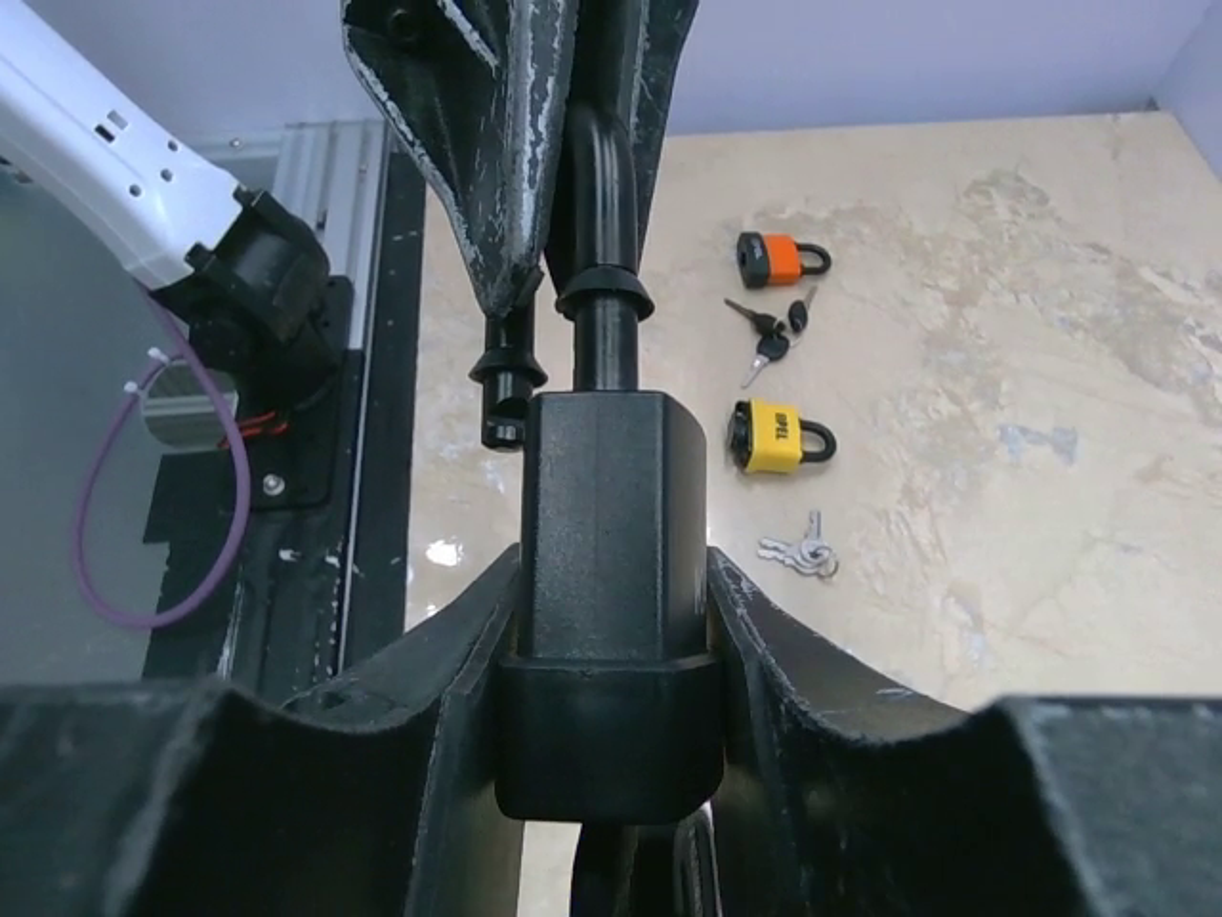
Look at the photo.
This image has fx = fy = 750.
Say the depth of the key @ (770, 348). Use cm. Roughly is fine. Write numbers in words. Fifty-six centimetres
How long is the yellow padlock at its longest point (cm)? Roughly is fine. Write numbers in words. Seven centimetres
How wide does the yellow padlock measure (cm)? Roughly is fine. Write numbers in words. Five centimetres
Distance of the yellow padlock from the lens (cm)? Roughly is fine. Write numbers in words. Forty-nine centimetres
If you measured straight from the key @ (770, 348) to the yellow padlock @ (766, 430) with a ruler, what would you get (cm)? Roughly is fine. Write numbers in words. Nine centimetres
